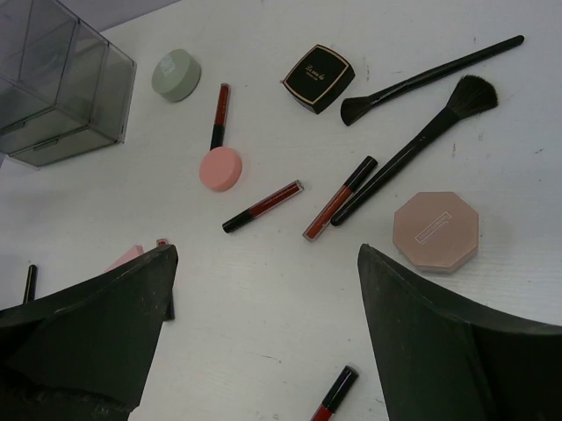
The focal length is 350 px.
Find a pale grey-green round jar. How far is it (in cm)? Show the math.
Location: (176, 74)
Endpoints: (159, 95), (193, 56)
Size in pixels = √((193 − 159)² + (95 − 56)²) = 52 px
Actual size ≈ 7.5 cm
Distance from the camera = focal length × actual size / size in pixels = 350 × 7.5 / 52 = 50.5 cm
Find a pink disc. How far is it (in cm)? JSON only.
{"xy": [219, 169], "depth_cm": 42.1}
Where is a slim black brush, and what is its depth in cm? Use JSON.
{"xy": [430, 75], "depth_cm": 33.6}
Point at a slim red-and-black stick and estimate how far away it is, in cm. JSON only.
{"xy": [219, 114], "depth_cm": 46.0}
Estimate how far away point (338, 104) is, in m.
0.386
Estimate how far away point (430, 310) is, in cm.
8.0
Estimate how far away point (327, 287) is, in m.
0.331
